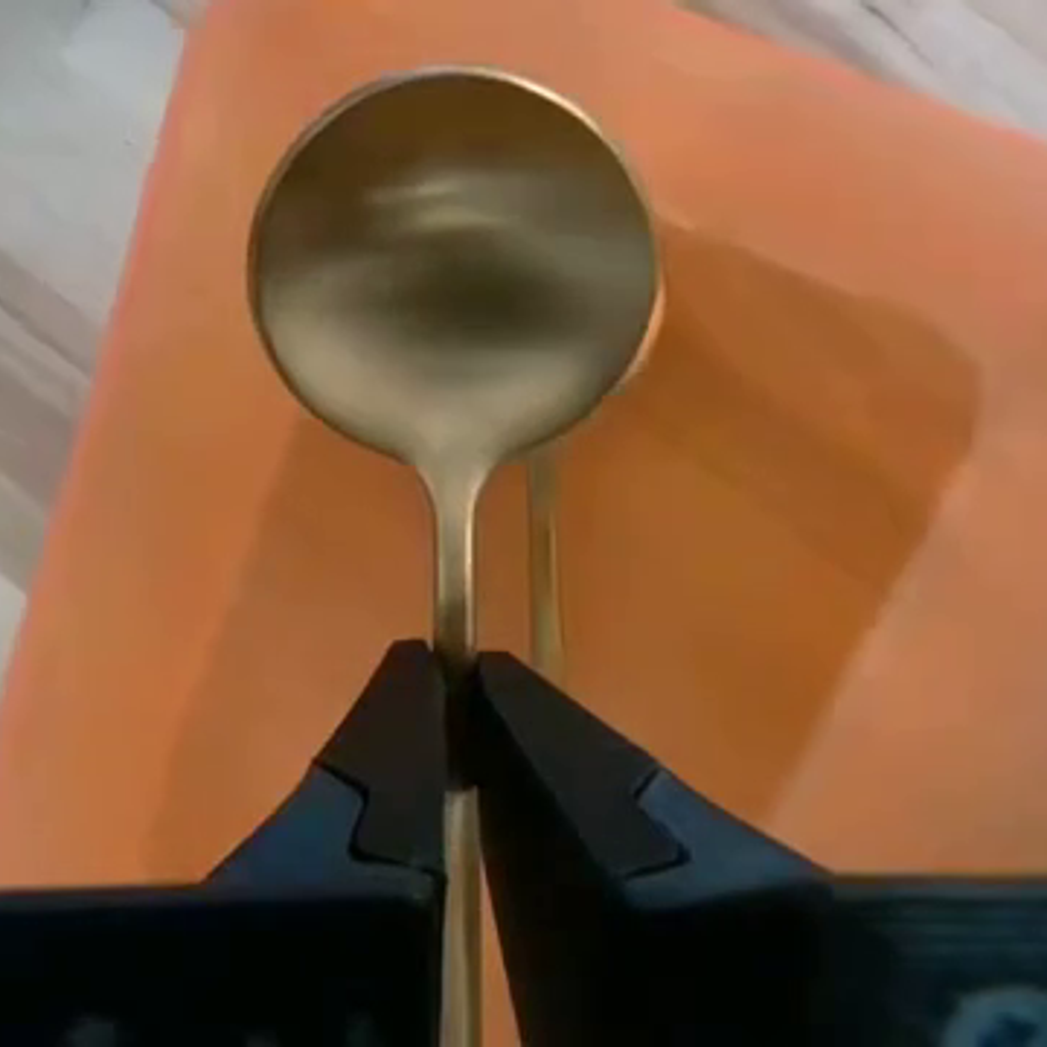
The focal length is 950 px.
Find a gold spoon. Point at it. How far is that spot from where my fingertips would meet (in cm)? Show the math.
Where the fingertips would meet: pixel (478, 683), depth ≈ 10.9 cm
Gold spoon: pixel (458, 260), depth ≈ 9.0 cm
Forward = object depth - fingertip depth = 9.0 - 10.9 = -1.9 cm
Right of the fingertips ≈ -0.4 cm
Down from the fingertips ≈ -4.4 cm
Distance = √(forward² + right² + down²) = √((-1.9)² + (-0.4)² + (-4.4)²) = 4.8 cm
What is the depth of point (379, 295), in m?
0.091
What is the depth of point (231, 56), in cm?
16.0
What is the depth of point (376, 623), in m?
0.177
